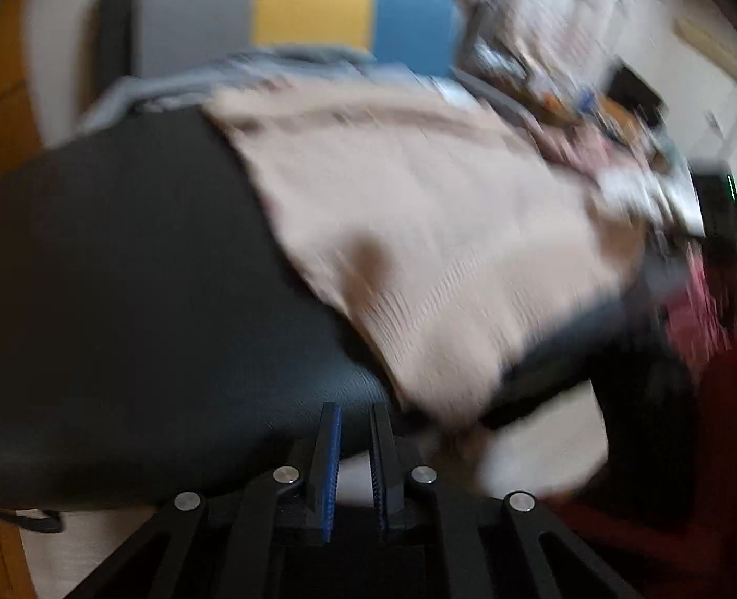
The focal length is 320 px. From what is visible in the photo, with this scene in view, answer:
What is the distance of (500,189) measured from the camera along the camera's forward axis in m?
0.329

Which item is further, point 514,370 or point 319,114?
point 319,114

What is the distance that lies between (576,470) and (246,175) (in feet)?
3.040

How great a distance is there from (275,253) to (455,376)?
138mm

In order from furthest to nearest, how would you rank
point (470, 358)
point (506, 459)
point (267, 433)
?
1. point (506, 459)
2. point (470, 358)
3. point (267, 433)

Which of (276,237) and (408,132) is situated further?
(408,132)

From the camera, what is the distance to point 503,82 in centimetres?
119.5

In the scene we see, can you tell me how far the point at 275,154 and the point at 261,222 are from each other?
0.096 m

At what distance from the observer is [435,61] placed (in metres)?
0.965

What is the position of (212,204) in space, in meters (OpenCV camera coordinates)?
(-0.123, -0.078, 0.228)

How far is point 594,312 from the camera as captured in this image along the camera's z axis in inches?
9.61

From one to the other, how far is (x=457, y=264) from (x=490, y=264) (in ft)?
0.109

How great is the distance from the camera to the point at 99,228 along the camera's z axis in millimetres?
197

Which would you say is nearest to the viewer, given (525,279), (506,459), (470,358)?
(470,358)

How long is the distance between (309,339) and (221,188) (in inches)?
6.45

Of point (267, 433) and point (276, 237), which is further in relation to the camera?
point (276, 237)

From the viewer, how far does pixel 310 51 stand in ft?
2.339

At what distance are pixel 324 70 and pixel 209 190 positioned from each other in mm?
768

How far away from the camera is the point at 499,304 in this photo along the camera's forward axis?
22.0 centimetres

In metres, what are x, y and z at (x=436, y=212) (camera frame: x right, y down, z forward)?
(0.059, -0.076, 0.268)

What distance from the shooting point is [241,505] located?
0.059 m

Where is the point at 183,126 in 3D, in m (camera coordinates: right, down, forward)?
(-0.230, -0.228, 0.319)

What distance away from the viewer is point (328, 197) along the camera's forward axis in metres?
0.246
